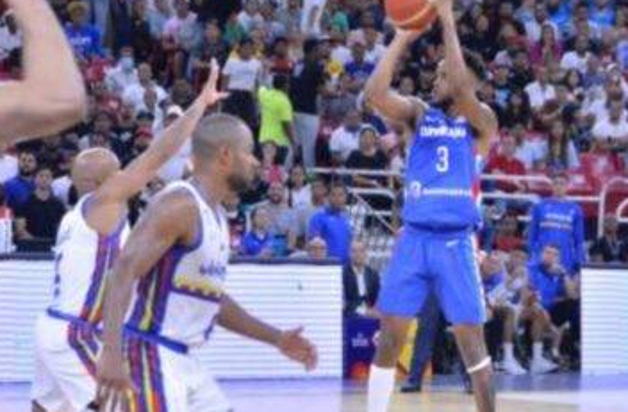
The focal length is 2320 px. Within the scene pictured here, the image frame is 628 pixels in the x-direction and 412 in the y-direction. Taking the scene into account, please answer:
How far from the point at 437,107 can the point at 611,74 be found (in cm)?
1560

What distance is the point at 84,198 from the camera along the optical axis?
11.1m

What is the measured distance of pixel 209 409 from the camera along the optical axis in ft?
27.9

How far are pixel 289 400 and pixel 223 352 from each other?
7.06 feet

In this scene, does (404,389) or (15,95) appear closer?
(15,95)

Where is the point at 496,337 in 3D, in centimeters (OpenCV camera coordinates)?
(184, 133, 2327)

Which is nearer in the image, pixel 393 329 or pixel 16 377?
pixel 393 329

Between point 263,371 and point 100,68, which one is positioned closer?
point 263,371

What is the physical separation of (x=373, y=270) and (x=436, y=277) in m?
10.7

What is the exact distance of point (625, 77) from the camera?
1134 inches

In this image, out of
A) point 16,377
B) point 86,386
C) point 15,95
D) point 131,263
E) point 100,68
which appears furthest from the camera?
point 100,68

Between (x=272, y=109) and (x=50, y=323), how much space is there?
553 inches

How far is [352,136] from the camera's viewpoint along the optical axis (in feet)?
83.0

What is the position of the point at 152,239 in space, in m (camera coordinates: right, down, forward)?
(-0.58, 0.12, 8.44)

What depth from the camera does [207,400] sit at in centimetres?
852

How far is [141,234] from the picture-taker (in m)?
8.45

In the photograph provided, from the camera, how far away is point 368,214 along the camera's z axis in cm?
2479

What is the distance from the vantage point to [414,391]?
68.3 feet

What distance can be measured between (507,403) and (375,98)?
7.32 metres

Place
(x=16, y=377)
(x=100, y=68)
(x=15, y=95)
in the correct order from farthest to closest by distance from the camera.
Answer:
1. (x=100, y=68)
2. (x=16, y=377)
3. (x=15, y=95)

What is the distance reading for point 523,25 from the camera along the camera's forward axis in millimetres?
29370

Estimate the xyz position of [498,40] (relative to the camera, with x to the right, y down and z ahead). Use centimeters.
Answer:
(232, -209, 2907)

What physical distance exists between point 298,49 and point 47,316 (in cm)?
1589
